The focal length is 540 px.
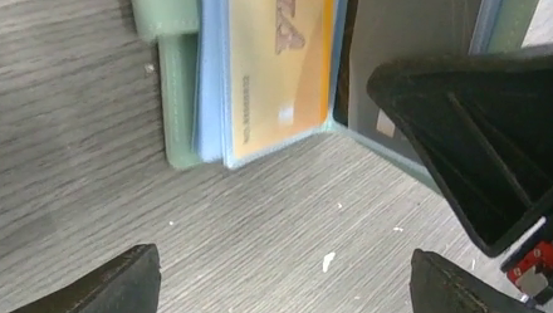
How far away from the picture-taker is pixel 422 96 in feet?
0.61

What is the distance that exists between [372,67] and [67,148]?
0.11 m

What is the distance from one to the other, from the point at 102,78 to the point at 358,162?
143 millimetres

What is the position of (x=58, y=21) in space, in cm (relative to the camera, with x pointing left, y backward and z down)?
(6.0, -15.4, -3.7)

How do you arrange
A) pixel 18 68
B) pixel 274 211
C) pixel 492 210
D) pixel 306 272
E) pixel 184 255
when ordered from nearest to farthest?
pixel 18 68 → pixel 492 210 → pixel 184 255 → pixel 274 211 → pixel 306 272

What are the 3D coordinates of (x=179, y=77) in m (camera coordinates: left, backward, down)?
(0.032, -0.182, -0.026)

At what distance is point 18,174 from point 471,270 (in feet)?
1.12

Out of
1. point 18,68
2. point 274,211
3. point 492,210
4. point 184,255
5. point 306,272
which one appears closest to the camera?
point 18,68

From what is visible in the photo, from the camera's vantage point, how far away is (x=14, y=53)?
146mm

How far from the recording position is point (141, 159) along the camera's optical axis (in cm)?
17.8

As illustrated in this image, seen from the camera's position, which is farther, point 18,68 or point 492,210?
point 492,210

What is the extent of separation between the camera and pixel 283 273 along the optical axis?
23.7 centimetres

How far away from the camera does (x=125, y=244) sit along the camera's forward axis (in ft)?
0.58

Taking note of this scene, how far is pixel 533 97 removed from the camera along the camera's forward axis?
0.15 meters

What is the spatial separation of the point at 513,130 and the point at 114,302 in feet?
0.40

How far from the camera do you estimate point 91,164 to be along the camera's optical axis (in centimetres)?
16.5

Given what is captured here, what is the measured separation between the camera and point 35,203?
0.505 ft

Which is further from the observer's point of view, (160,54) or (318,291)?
(318,291)

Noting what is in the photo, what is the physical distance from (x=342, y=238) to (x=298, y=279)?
0.116 feet

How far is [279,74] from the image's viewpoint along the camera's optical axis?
0.20 meters

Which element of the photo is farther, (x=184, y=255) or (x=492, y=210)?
(x=184, y=255)

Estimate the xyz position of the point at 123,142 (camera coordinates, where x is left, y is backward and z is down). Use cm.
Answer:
(4.8, -17.2, -0.4)

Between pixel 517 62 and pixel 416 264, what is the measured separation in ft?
0.21
